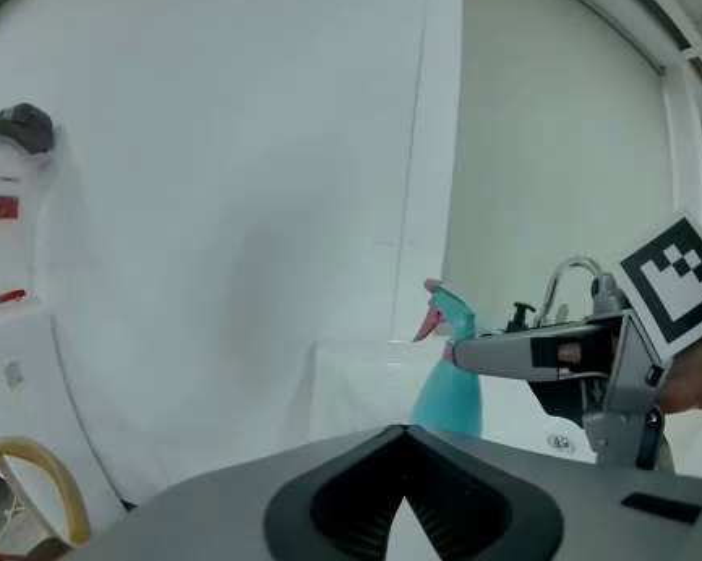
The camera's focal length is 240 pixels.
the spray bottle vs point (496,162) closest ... the spray bottle
